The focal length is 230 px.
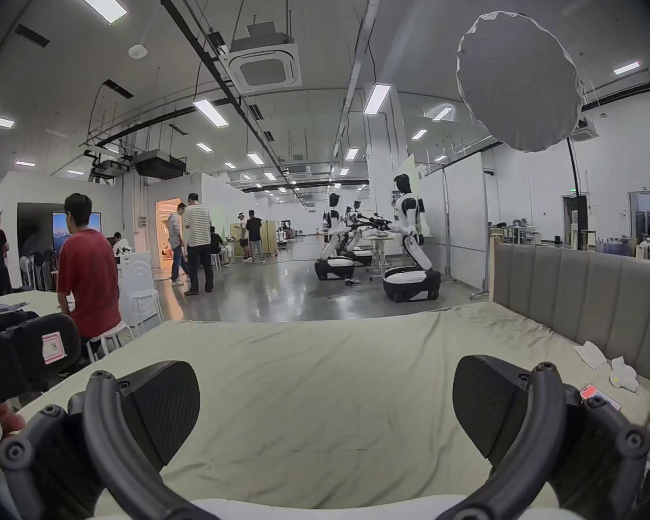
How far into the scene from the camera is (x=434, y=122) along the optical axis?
677.0 cm

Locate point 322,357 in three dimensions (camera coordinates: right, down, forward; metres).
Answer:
(-0.009, 0.368, 0.818)

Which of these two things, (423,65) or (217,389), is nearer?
(217,389)

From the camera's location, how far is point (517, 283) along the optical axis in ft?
2.986

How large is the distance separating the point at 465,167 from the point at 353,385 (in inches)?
121.58

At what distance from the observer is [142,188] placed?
5.978m

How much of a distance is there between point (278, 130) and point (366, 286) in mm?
7034

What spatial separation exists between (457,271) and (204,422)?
3.625m

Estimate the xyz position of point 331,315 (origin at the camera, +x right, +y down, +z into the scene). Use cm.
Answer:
(7.6, 63.0, 255.3)

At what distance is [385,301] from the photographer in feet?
9.339

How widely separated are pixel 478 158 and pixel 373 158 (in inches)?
166.74

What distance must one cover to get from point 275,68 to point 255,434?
3.771m

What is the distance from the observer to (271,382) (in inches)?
26.03

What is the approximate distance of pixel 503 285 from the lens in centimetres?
103.5

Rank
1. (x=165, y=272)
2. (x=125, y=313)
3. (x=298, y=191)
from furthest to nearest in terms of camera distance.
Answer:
(x=298, y=191) > (x=165, y=272) > (x=125, y=313)

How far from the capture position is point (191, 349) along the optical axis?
850 mm

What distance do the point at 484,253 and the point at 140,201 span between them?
29.987 feet

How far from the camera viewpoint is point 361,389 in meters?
0.610

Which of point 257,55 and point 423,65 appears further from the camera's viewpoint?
point 423,65

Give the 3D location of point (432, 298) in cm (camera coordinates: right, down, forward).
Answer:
(134.7, 48.5, 265.2)

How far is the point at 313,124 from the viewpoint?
736.2cm

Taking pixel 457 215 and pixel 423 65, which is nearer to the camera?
pixel 457 215

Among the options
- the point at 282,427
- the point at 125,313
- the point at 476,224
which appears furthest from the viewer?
the point at 476,224
